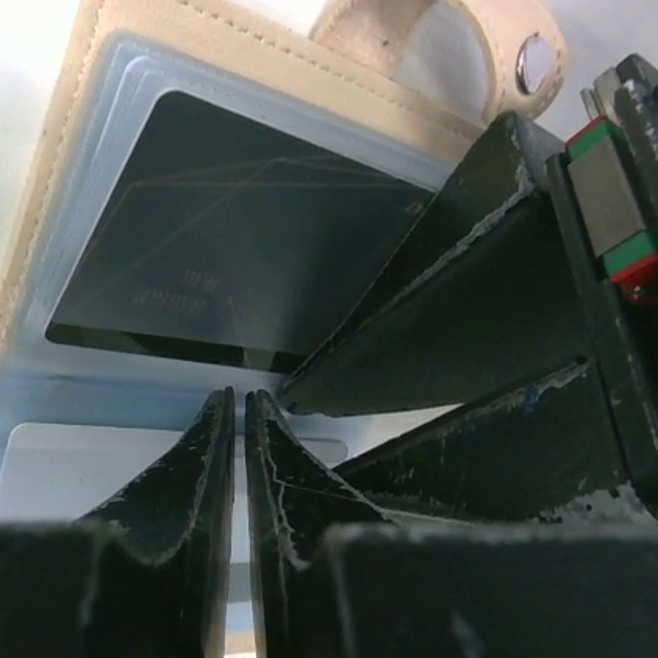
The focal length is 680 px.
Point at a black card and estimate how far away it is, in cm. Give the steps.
Position in the image: (250, 228)
Endpoints: (199, 362), (290, 136)
Apparent span = √((290 - 199)² + (362 - 136)²) = 244 px
Physical span ≈ 5.0 cm
Depth = focal length · physical span / apparent span = 680 · 5.0 / 244 = 13.9 cm
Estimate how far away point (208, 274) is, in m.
0.134
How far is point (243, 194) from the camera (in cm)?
12.9
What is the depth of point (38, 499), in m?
0.140
